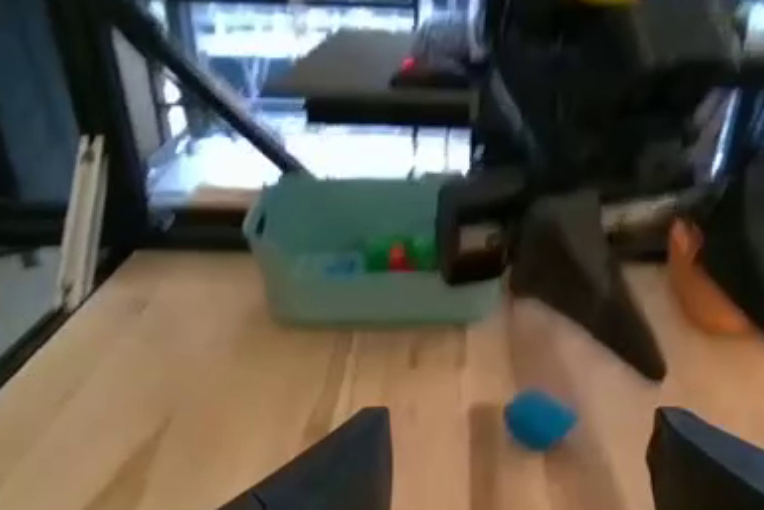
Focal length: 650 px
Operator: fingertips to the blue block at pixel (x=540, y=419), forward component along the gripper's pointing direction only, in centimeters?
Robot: 25.0 cm
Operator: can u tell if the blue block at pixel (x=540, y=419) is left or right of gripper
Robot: right
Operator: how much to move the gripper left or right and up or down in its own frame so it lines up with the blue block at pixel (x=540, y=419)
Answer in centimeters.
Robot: right: 3.3 cm; down: 13.7 cm
